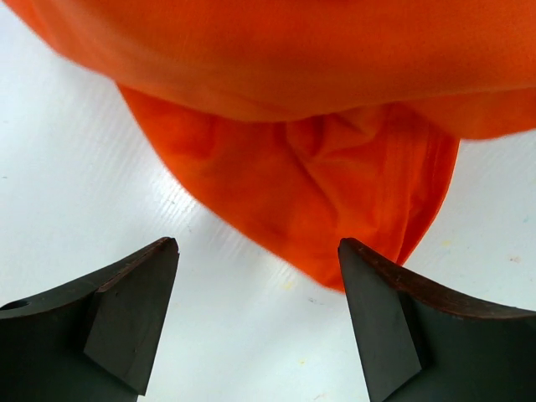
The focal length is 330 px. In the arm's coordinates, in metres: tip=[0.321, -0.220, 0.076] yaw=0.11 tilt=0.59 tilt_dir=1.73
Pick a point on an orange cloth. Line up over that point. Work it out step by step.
Orange cloth: pixel (335, 167)
Going straight down, the gripper lands at: (263, 207)
Error right in the picture ≈ 0.042 m
Error up in the picture ≈ 0.025 m
Picture right, in the arm's axes = (cos(yaw), sin(yaw)) = (cos(0.11), sin(0.11)) = (0.994, 0.110)
Picture up, in the arm's axes = (-sin(yaw), cos(yaw)) = (-0.110, 0.994)
Move = error right * picture right + error up * picture up = 0.042 * (0.994, 0.110) + 0.025 * (-0.110, 0.994) = (0.039, 0.029) m
Goal = tip + move = (0.321, -0.220) + (0.039, 0.029) = (0.360, -0.191) m
Distance to move = sqrt(0.039^2 + 0.029^2) = 0.049 m
Lined up to begin with (within 0.02 m)? 0.049 >= 0.02, so no
